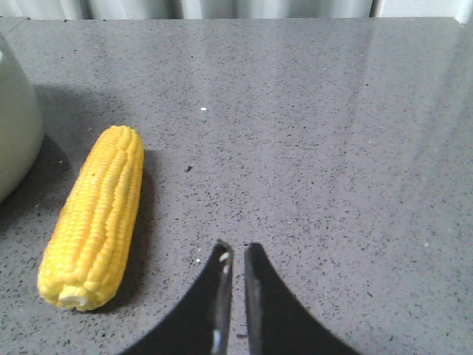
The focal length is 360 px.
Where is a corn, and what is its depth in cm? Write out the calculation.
Position in the image: (97, 214)
Opposite edges: (63, 207), (133, 229)
Apparent span = sqrt((133 - 63)^2 + (229 - 207)^2) = 73 px
Actual span: about 4.8 cm
Depth = focal length * actual span / apparent span = 360 * 4.8 / 73 = 23.7 cm
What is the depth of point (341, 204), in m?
0.298
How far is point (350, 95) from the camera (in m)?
0.418
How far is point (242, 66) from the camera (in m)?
0.476
